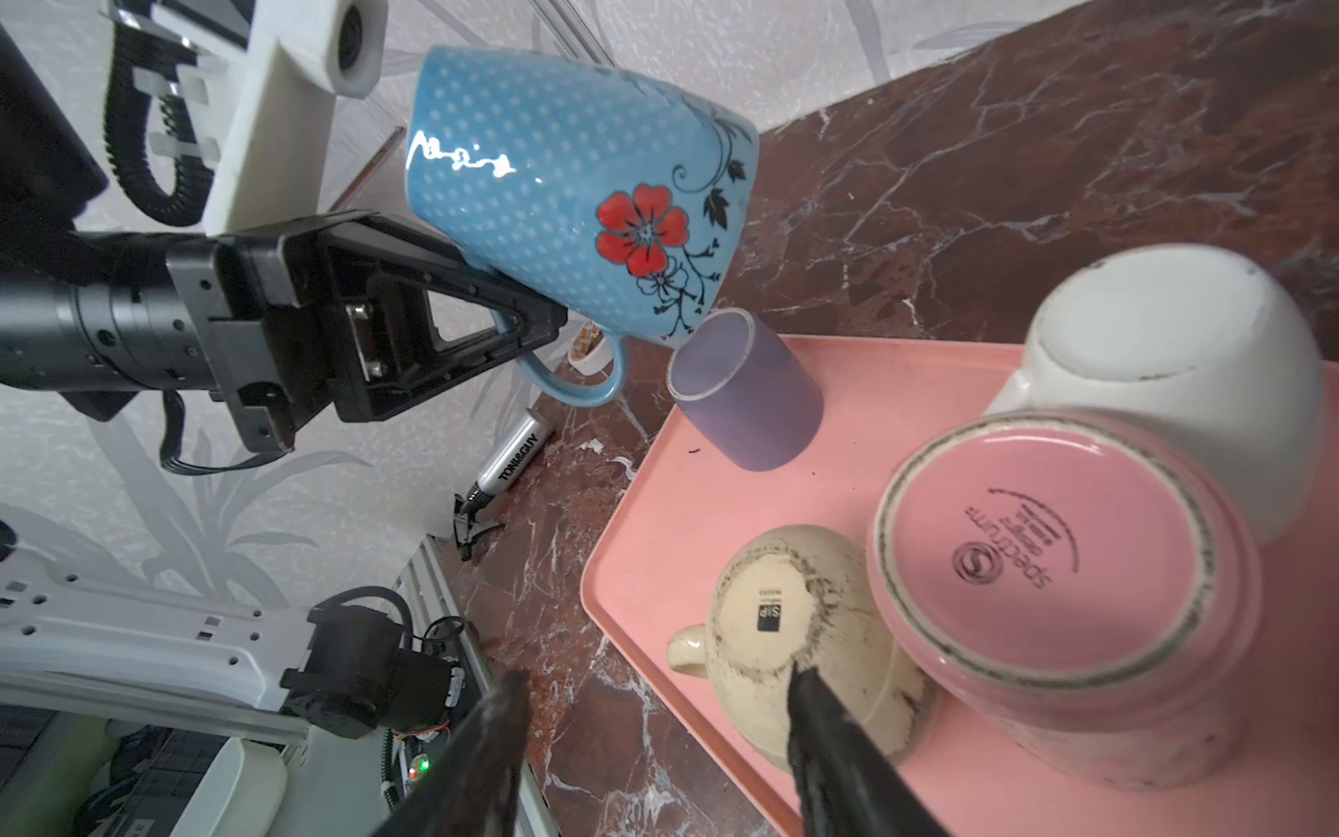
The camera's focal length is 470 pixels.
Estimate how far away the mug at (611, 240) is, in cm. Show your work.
Actual size: about 10.6 cm
Endpoints: (406, 185), (727, 271)
Size in the image = sqrt((727 - 406)^2 + (271 - 185)^2) = 332 px
Depth = focal length * actual size / size in the image = 470 * 10.6 / 332 = 15.0 cm
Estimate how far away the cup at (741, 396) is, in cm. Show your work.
Actual size: about 8.0 cm
Endpoints: (703, 435), (789, 349)
Size in the image = sqrt((789 - 703)^2 + (435 - 349)^2) = 122 px
Depth = focal length * actual size / size in the image = 470 * 8.0 / 122 = 30.8 cm
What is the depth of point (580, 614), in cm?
41.9
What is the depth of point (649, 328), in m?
0.169
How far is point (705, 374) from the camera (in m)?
0.314
